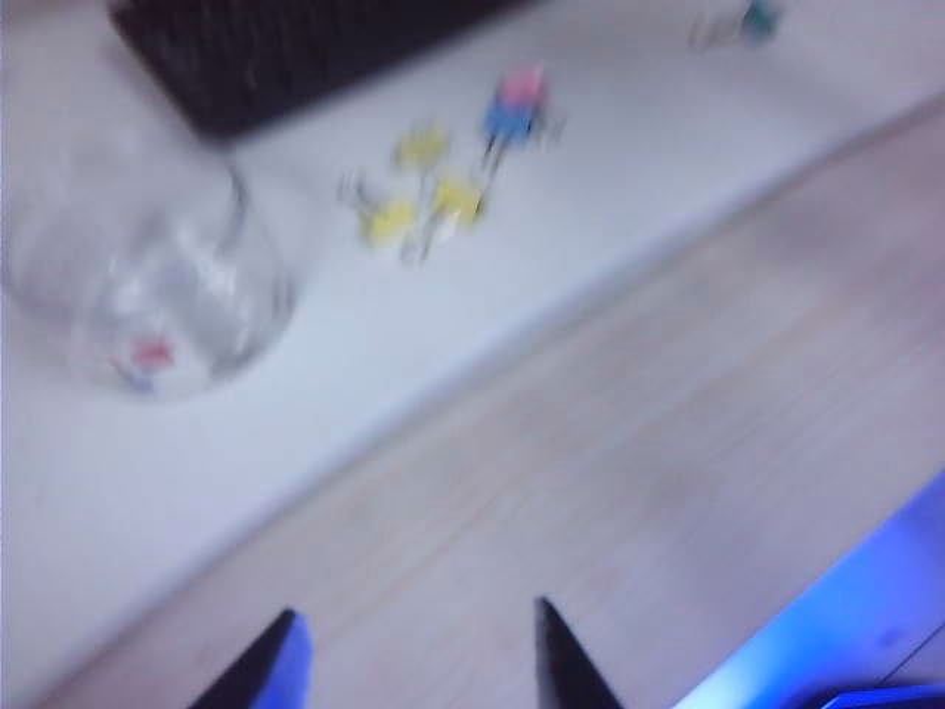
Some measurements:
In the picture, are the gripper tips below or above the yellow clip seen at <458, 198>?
below
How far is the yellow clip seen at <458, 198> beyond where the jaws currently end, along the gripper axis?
~26.8 centimeters
